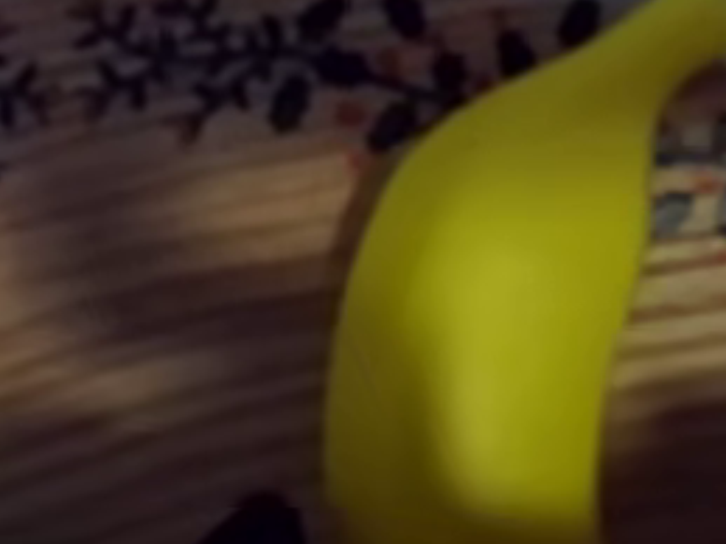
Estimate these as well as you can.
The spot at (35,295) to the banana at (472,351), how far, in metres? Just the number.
0.068

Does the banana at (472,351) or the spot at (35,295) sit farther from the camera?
spot at (35,295)

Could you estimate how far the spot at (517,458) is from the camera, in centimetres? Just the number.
12.5

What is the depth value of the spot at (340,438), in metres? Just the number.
0.138

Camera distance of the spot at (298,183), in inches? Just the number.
6.1

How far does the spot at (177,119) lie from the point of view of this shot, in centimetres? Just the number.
15.1

